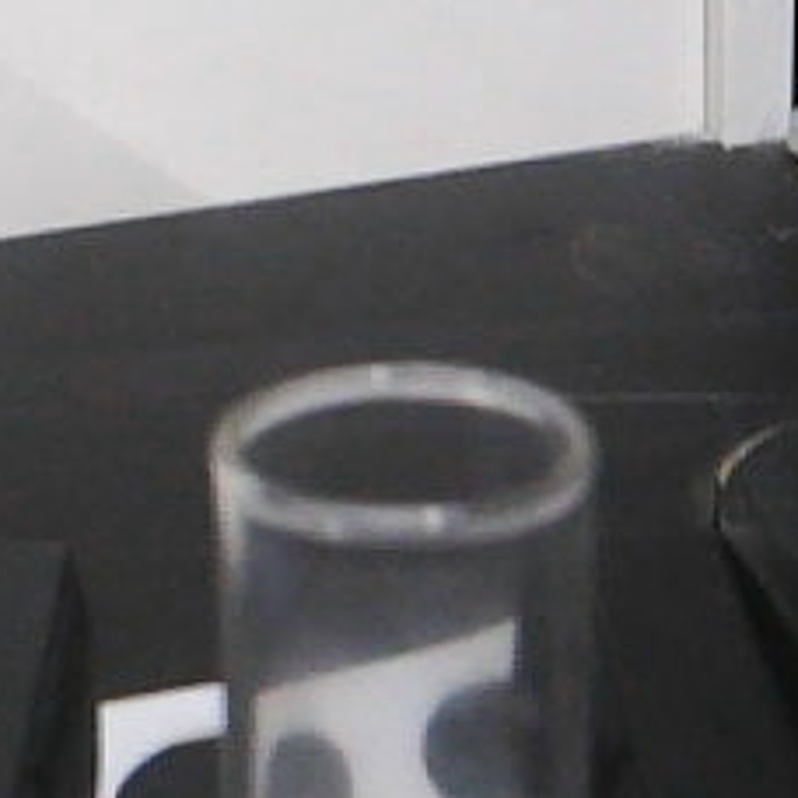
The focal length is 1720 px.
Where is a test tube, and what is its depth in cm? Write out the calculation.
Position in the image: (397, 498)
Endpoints: (229, 727), (586, 727)
Size in the image = 586 - 229 = 357 px
Real size ~ 1.9 cm
Distance = focal length * real size / size in the image = 1720 * 1.9 / 357 = 9.2 cm
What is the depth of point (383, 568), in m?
0.087
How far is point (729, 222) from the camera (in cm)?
52.3
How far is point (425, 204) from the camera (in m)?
0.557
